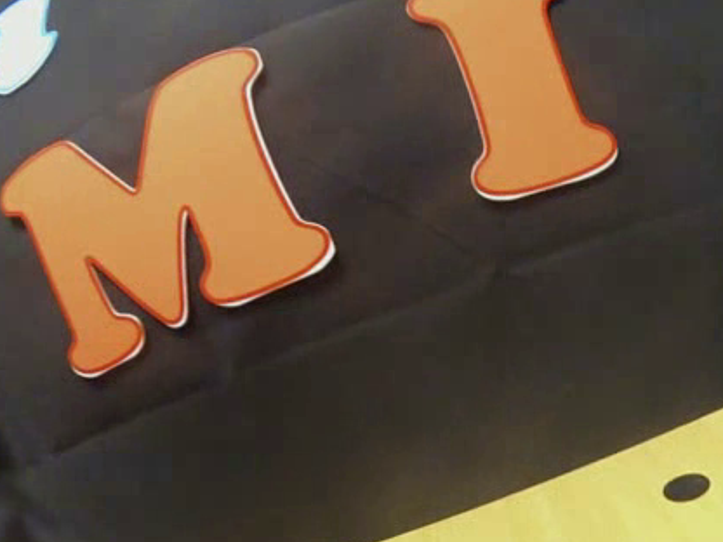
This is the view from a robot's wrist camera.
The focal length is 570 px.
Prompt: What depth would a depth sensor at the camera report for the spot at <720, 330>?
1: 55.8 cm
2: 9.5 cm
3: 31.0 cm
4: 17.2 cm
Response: 1

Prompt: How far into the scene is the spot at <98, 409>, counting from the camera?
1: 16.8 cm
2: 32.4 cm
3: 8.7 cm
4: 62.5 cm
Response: 4

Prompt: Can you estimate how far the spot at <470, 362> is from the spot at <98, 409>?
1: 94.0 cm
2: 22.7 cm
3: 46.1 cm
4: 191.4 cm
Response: 3

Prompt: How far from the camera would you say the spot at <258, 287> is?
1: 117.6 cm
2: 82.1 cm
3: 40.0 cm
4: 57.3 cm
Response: 4

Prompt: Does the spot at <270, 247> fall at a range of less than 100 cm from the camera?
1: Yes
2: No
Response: 1

